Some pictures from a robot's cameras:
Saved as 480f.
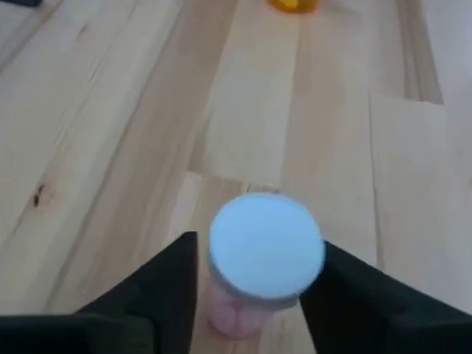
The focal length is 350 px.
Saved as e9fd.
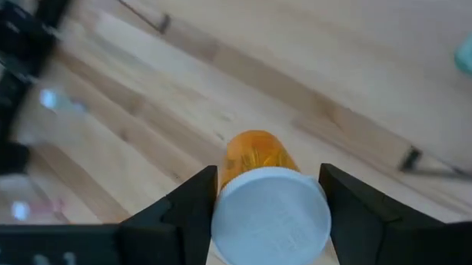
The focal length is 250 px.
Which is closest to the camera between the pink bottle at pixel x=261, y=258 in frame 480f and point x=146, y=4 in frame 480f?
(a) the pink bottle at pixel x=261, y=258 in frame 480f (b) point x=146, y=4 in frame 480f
a

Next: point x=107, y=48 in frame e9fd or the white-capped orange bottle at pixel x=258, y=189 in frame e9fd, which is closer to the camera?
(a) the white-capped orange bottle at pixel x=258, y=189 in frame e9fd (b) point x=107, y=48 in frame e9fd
a

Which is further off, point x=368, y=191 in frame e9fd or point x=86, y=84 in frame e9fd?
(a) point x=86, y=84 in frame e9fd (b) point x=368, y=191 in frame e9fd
a

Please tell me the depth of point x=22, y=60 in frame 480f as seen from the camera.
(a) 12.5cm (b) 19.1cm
b

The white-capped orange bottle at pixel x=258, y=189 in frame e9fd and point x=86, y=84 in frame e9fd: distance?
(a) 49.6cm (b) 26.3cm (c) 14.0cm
a

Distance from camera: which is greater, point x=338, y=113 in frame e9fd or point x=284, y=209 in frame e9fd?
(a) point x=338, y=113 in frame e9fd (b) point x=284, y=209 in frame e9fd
a

